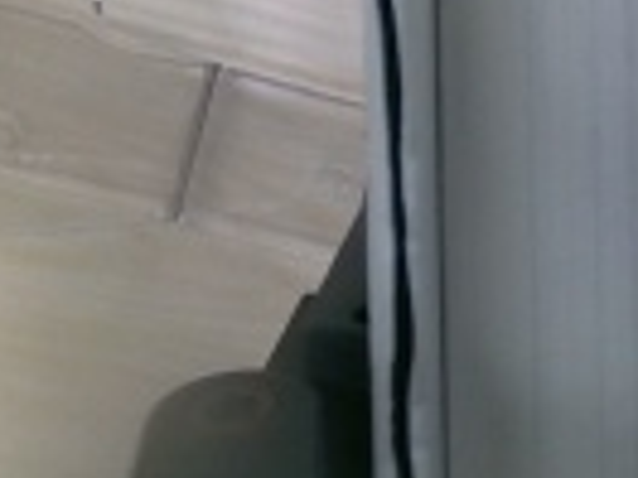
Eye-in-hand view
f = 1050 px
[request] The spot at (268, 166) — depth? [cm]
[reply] 30.8cm
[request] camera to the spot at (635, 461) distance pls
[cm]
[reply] 6.3cm
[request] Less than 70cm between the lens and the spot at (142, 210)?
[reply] yes
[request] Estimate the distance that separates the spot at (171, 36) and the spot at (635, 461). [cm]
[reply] 26.7cm
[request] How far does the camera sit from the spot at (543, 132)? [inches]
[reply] 2.4in
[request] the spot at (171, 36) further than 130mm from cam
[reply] yes
